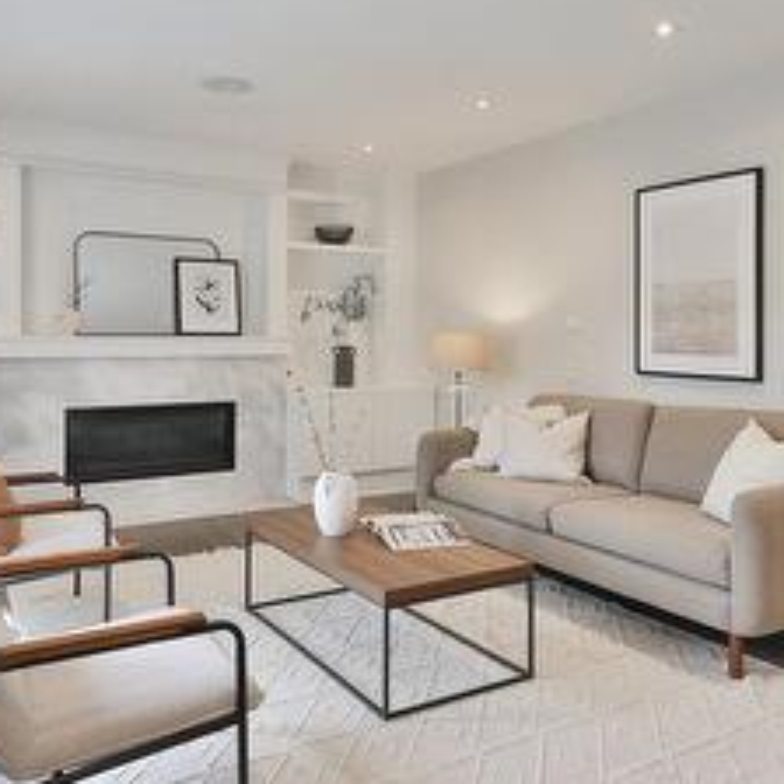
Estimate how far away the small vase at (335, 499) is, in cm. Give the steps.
Opposite edges: (335, 469), (335, 537)
Actual size ≈ 26.4 cm
Size in the image = 537 − 469 = 68 px
Focal length ≈ 900 px
Distance from the camera = focal length × actual size / size in the image = 900 × 26.4 / 68 = 349.4 cm
